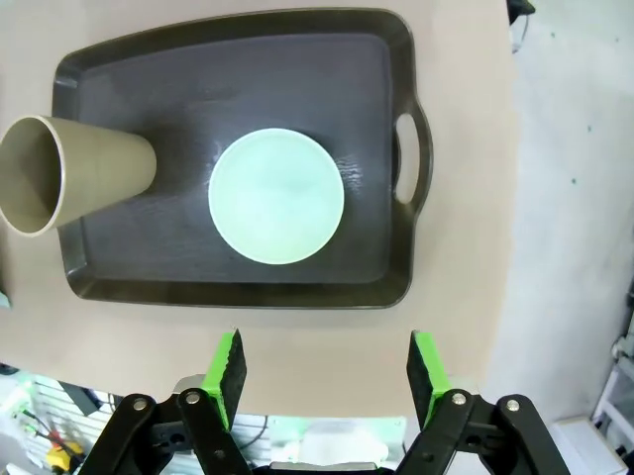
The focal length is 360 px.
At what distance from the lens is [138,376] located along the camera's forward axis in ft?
1.346

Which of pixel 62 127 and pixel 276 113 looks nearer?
pixel 62 127

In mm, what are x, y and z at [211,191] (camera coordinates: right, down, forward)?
(-92, -45, 290)

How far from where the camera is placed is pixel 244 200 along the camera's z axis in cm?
30.3

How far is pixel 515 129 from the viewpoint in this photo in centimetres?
32.4

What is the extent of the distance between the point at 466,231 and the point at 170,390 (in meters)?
0.405

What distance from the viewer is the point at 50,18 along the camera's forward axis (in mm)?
298

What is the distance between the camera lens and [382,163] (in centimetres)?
33.6

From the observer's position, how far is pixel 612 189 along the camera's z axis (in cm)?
116.2

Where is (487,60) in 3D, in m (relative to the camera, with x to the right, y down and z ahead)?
(0.171, -0.190, 0.309)

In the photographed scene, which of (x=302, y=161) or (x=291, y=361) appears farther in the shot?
(x=291, y=361)

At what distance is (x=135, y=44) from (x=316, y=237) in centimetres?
27.7

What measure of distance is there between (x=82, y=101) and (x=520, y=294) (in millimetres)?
1490

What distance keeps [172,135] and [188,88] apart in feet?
0.165

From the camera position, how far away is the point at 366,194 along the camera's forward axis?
34.3cm

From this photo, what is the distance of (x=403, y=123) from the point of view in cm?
31.8

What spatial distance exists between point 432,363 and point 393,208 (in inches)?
9.46

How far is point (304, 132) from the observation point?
1.084 feet

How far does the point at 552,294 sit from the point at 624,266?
45.0 centimetres

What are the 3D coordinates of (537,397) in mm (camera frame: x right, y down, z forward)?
(1047, 737, 1415)

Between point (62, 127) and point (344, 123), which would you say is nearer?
point (62, 127)

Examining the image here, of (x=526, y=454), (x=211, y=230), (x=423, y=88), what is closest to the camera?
(x=526, y=454)

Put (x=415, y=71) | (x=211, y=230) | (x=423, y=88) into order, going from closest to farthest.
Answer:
(x=415, y=71) < (x=423, y=88) < (x=211, y=230)
